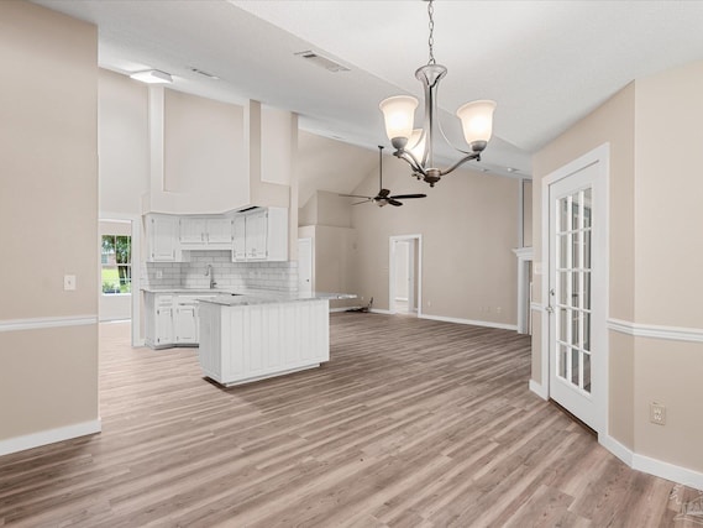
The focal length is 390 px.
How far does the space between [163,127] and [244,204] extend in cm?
202

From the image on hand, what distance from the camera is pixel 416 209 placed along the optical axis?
32.6 feet

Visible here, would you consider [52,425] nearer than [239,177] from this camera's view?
Yes

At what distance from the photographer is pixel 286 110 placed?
510cm

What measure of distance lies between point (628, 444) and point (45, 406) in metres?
4.04

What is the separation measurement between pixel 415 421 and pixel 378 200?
4.42 metres

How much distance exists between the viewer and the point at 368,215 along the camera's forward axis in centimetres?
1118

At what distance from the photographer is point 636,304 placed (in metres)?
2.53

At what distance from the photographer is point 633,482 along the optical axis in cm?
237

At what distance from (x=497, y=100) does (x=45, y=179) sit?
3418mm

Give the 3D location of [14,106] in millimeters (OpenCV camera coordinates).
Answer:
(-2320, -1080, 2649)

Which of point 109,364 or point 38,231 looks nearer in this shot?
point 38,231

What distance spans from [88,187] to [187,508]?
2393mm

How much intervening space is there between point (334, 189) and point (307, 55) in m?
8.18

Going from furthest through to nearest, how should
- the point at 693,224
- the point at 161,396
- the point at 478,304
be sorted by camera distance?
the point at 478,304, the point at 161,396, the point at 693,224

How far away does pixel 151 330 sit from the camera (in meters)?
5.92

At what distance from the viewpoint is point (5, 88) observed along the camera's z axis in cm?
262

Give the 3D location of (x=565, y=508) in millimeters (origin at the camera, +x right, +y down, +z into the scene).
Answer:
(1154, 1321, 2105)

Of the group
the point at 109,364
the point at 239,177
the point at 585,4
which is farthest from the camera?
the point at 239,177

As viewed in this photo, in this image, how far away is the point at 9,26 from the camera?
2631 millimetres

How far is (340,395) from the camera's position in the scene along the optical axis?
3898 mm

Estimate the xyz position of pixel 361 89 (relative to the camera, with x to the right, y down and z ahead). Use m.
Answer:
(0.09, -1.59, 3.53)

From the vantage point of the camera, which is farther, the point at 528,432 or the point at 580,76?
the point at 528,432
